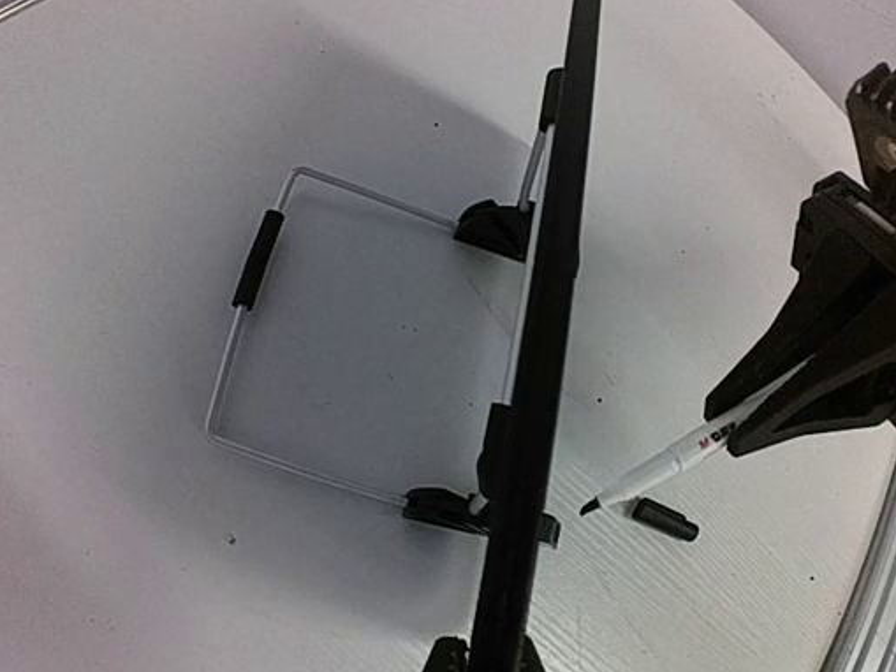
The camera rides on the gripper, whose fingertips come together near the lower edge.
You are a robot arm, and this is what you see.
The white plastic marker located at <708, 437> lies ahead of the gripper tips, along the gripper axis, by 3.7 inches.
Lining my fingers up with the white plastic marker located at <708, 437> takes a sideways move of 2.8 inches to the right.
